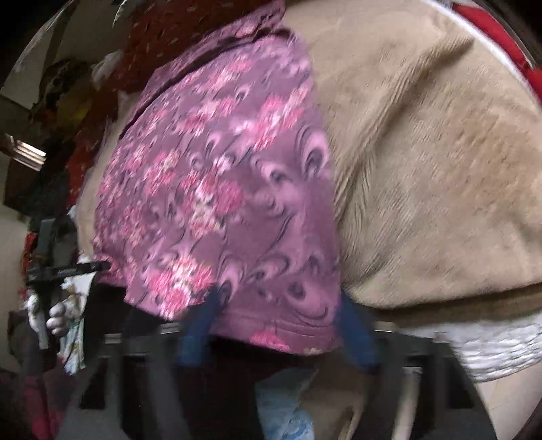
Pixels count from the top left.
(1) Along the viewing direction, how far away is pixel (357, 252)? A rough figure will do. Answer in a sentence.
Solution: I'd say 9 cm.
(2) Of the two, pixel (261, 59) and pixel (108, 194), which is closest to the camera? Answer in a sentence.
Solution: The nearer one is pixel (261, 59).
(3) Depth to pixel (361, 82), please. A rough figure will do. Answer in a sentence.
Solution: I'd say 10 cm.
